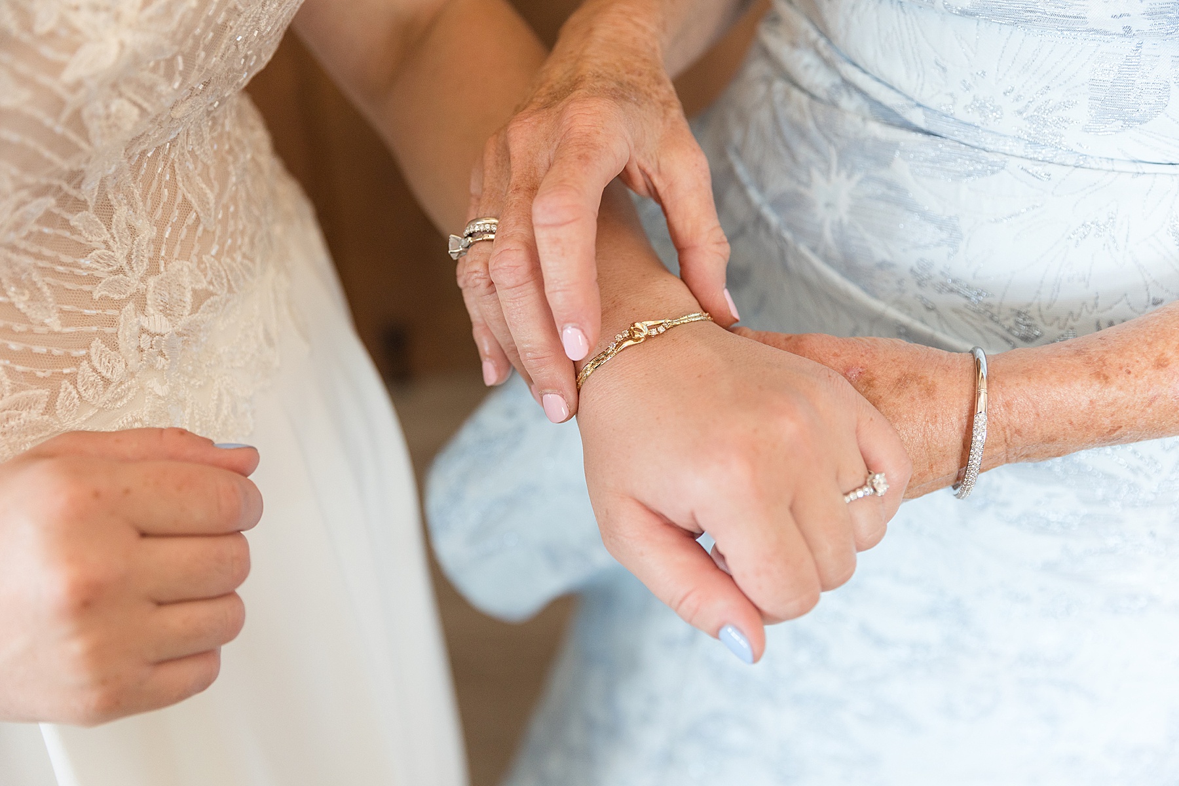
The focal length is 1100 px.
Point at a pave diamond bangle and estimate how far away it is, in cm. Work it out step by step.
Position in the image: (975, 427)
Edge pixels: (966, 498), (981, 348)
Size in the image = √((981 − 966)² + (498 − 348)²) = 151 px
Actual size ≈ 5.7 cm
Depth = focal length × actual size / size in the image = 1100 × 5.7 / 151 = 41.5 cm
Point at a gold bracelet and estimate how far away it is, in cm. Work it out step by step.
Position in the image: (636, 338)
Edge pixels: (578, 375), (703, 311)
Size in the image = √((703 − 578)² + (375 − 311)²) = 140 px
Actual size ≈ 5.3 cm
Depth = focal length × actual size / size in the image = 1100 × 5.3 / 140 = 41.6 cm
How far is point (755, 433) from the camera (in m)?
0.357
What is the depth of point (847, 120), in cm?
49.9
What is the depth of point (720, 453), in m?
0.355
